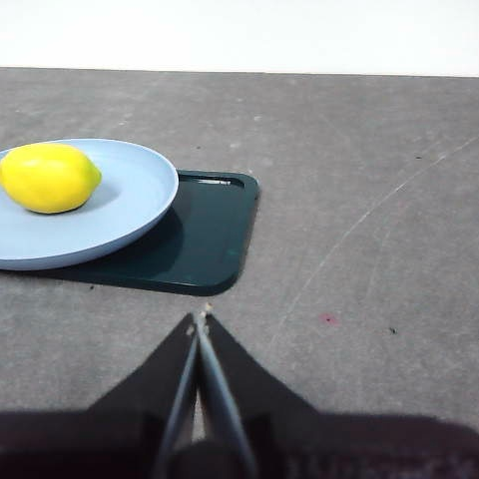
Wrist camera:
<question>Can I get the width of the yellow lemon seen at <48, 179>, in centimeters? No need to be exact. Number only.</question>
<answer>6</answer>
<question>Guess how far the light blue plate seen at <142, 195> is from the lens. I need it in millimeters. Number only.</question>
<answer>386</answer>
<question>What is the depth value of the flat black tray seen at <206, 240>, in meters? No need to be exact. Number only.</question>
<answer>0.34</answer>
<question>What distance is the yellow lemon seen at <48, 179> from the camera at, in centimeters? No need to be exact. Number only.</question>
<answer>34</answer>
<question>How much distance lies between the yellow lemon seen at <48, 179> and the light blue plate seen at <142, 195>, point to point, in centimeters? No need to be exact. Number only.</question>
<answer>8</answer>
